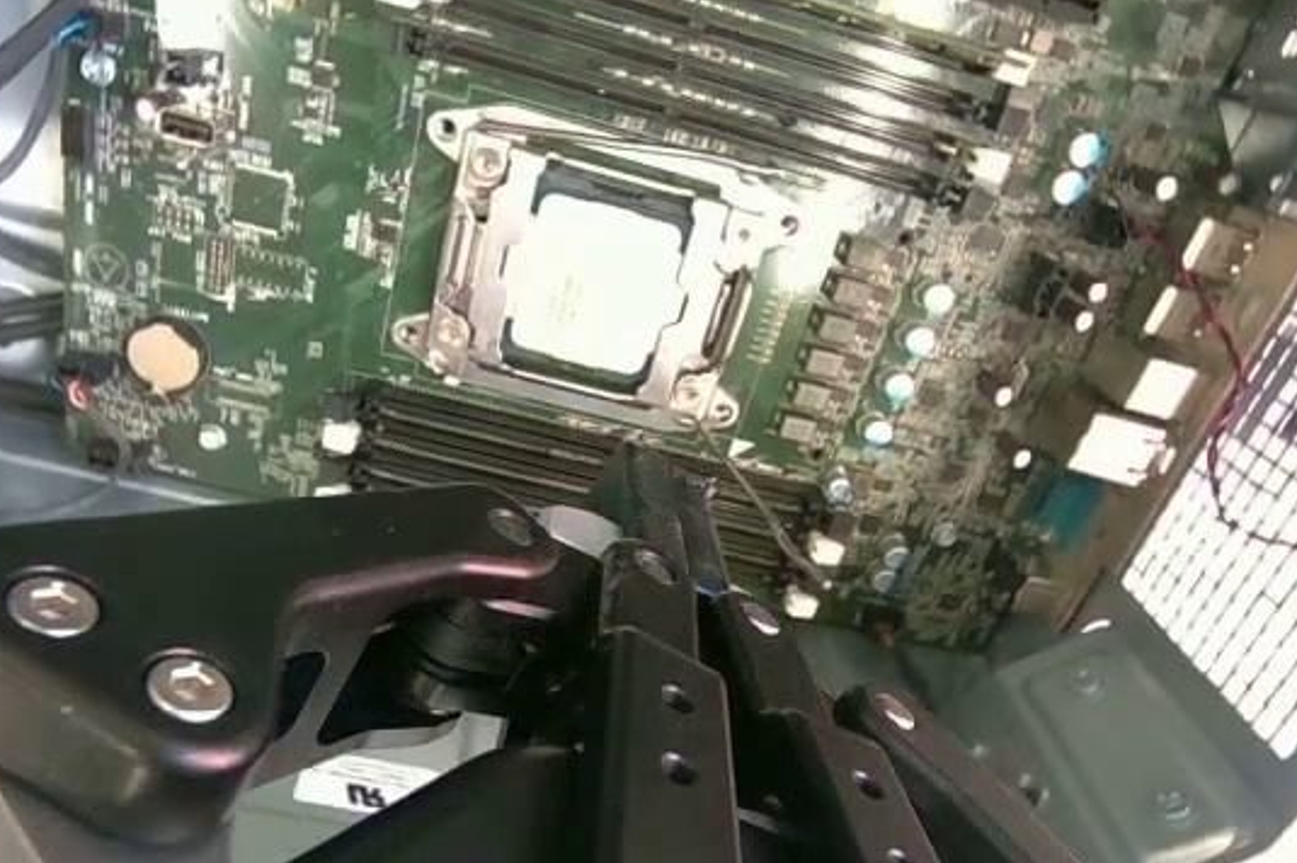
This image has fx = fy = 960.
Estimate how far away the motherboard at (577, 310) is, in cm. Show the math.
Physical size ≈ 31.5 cm
Opposite edges: (69, 310), (1201, 310)
Size in the image = 1201 - 69 = 1132 px
Distance = focal length * physical size / size in the image = 960 * 31.5 / 1132 = 26.7 cm
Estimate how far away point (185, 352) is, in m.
0.273
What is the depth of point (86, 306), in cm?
27.3
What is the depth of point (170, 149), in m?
0.251
